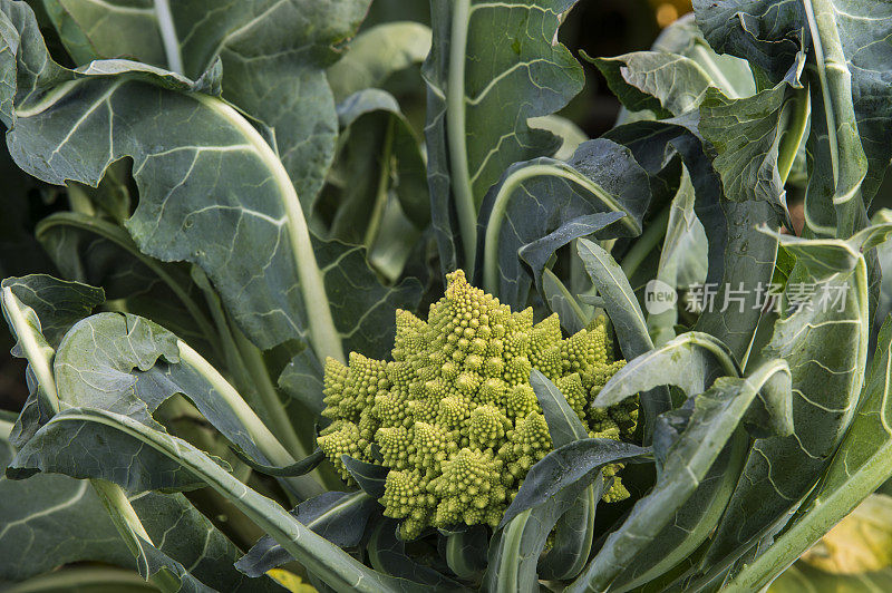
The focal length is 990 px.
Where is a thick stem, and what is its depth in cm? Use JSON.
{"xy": [298, 239], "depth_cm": 55.5}
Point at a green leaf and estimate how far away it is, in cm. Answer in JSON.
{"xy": [814, 389], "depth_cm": 42.8}
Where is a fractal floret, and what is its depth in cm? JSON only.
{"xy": [465, 406], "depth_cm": 44.9}
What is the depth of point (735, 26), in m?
0.484
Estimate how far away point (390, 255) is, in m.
0.710
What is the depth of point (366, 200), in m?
0.691
